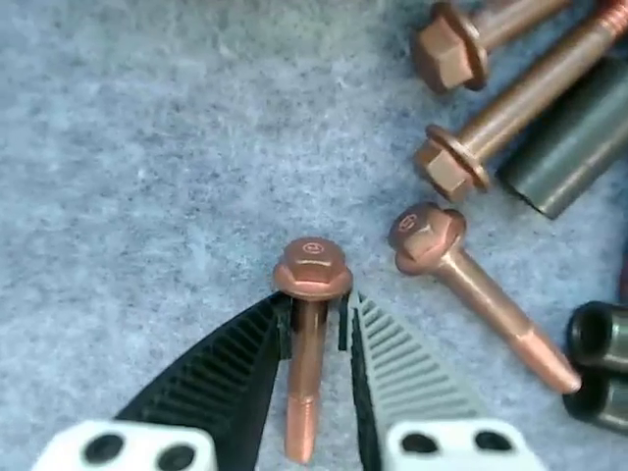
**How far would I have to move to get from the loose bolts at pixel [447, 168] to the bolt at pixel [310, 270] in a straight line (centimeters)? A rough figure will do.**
Around 4 cm.

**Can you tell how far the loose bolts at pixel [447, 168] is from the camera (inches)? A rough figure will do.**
Around 4 in.

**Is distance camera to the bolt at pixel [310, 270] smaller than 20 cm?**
Yes.

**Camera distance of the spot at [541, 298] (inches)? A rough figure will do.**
Around 5 in.

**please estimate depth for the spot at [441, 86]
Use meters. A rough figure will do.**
Around 0.10 m.

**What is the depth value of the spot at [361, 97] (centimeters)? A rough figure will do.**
Around 11 cm.

